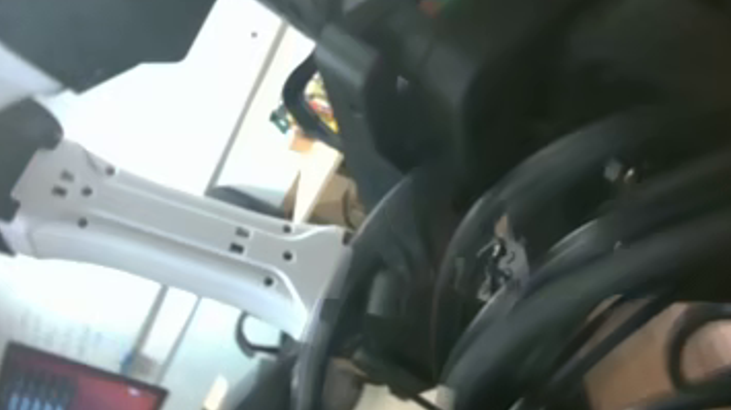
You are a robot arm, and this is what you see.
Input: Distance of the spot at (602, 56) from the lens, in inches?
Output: Roughly 3.5 in.
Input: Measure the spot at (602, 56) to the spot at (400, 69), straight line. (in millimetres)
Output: Roughly 29 mm.
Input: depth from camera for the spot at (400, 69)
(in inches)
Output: Roughly 3.9 in.
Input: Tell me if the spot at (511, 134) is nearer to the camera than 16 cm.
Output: Yes.
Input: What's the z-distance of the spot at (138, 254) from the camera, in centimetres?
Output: Roughly 38.4 cm.
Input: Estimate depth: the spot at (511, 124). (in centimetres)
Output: Roughly 10.0 cm.
